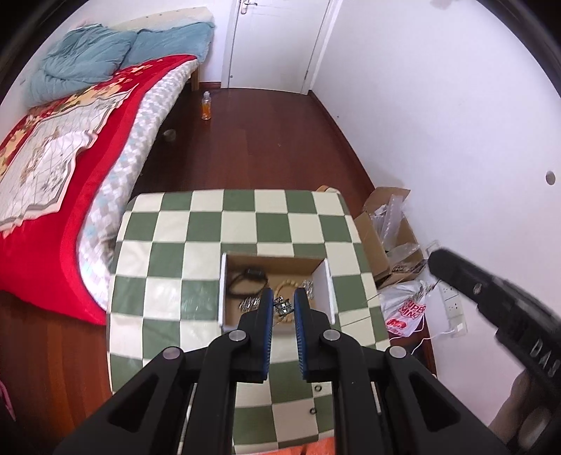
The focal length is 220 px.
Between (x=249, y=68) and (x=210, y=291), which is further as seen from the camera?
(x=249, y=68)

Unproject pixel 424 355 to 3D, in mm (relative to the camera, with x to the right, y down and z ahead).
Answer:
(709, 589, 772)

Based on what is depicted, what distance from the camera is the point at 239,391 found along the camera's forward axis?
0.968 feet

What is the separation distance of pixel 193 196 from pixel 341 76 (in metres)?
1.708

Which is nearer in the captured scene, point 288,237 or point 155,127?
point 288,237

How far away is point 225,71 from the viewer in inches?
63.97

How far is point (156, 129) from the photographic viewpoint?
0.661 metres

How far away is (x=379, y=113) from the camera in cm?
107.8

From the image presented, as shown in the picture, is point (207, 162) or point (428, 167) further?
point (207, 162)

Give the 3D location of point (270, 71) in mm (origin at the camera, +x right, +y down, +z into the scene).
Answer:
(-118, -1703, 1718)

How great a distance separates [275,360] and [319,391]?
106mm

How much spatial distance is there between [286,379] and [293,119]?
1.824 meters

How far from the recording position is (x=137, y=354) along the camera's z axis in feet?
0.923

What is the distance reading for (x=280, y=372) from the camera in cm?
32.7

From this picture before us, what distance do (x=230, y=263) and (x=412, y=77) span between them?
1246 millimetres

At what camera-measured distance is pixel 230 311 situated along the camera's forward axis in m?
0.367

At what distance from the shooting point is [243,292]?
15.39 inches

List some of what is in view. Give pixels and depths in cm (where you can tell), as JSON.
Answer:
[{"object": "wooden floor", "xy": [267, 140], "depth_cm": 139.5}, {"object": "small silver trinket", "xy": [283, 305]}, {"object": "open cardboard box", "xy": [328, 291], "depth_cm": 35.5}]
